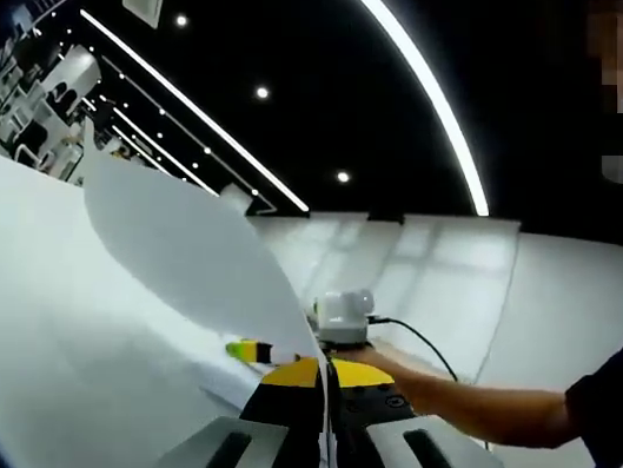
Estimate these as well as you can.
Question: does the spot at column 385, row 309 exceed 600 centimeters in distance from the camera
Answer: No.

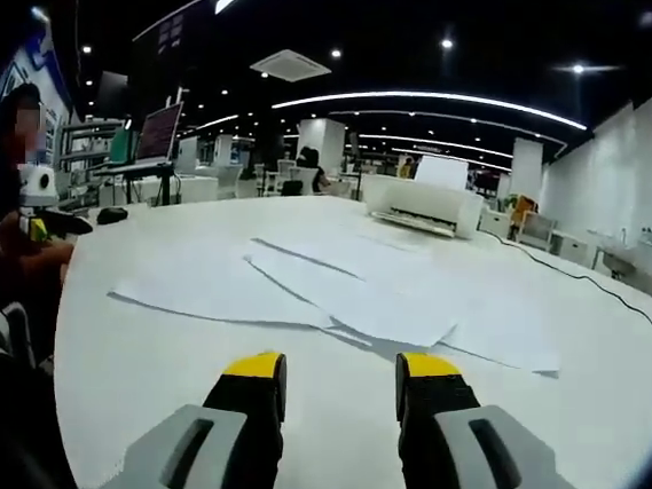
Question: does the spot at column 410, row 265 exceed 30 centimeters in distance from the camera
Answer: Yes.

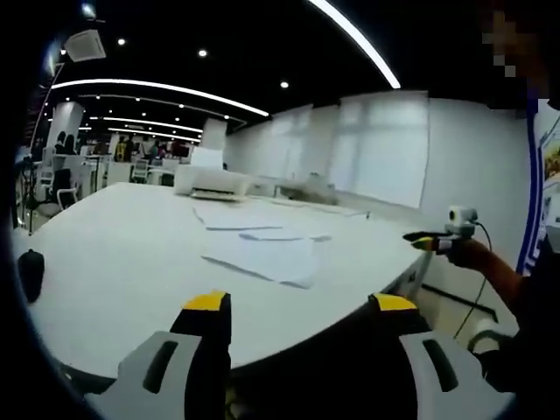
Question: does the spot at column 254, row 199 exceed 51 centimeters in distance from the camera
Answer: Yes.

